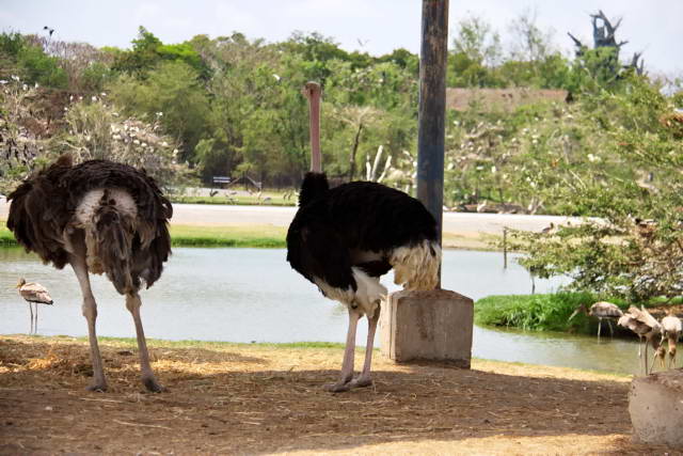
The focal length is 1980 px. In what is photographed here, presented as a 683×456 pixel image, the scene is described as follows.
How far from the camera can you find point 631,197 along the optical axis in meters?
28.8

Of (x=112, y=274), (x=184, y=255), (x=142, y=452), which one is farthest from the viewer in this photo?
(x=184, y=255)

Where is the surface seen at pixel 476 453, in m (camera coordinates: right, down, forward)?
(0.65, 1.08, 9.50)

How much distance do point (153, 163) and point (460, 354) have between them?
47972mm

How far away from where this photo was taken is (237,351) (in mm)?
17863

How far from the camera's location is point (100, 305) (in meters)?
27.8

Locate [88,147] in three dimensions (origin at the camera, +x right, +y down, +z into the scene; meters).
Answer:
(-8.07, -2.55, 63.05)

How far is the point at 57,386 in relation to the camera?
1291 centimetres

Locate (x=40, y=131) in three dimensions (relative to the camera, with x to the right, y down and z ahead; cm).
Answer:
(-913, -291, 5998)

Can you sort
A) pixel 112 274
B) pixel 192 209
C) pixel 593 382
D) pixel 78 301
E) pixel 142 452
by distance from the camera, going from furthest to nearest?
pixel 192 209 → pixel 78 301 → pixel 593 382 → pixel 112 274 → pixel 142 452

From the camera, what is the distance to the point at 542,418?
1242 centimetres

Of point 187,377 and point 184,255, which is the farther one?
point 184,255

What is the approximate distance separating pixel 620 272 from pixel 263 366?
13500 mm

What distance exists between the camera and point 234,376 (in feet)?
47.7

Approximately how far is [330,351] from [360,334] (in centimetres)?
649

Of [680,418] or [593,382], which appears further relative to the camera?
[593,382]

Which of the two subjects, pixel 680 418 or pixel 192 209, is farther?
pixel 192 209

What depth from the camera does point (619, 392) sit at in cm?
1564

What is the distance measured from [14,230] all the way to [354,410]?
2810 mm

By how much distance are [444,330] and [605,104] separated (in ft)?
195

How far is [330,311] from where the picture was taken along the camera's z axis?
29066 millimetres

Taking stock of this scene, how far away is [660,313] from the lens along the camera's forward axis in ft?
94.0

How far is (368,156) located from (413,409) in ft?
211
